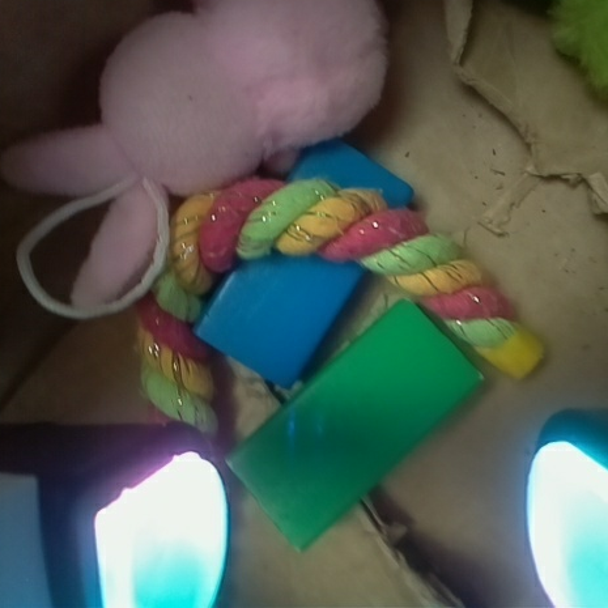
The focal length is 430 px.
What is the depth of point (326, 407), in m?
0.114
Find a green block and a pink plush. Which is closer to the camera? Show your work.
Green block: at (358, 422), depth ≈ 11.4 cm
Pink plush: at (242, 79), depth ≈ 9.4 cm
Depths: 9.4 < 11.4
Closer to the camera: pink plush
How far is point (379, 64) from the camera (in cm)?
10.9
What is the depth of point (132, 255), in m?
0.104
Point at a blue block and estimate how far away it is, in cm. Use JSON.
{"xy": [280, 314], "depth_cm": 11.8}
